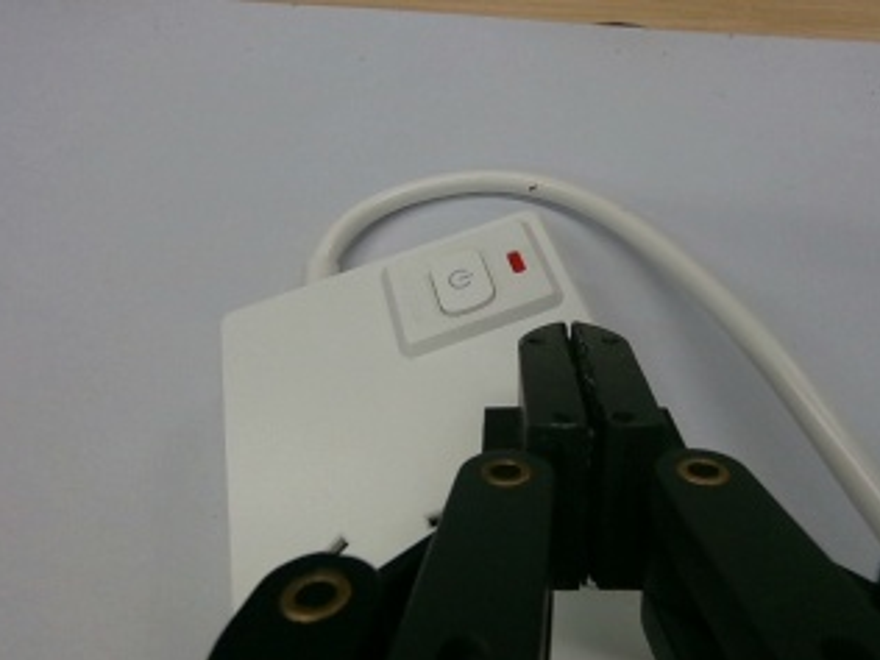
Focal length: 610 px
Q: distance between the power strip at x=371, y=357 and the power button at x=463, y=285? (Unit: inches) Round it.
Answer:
1
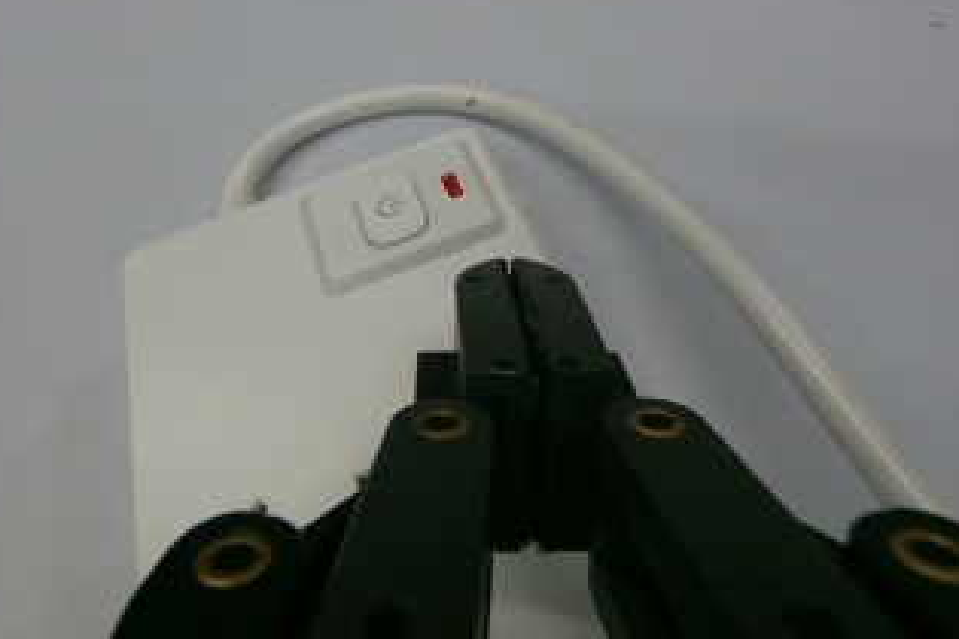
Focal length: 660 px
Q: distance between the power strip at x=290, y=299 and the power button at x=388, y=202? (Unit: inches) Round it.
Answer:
1
